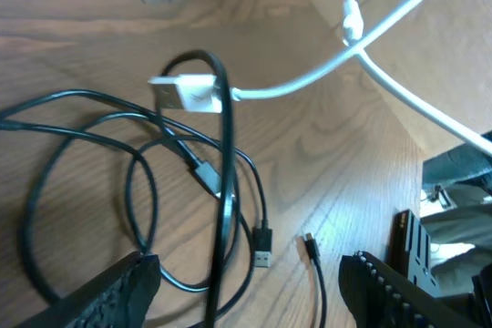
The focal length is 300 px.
range to the plug near <262, 232> from gripper tips: 16.7cm
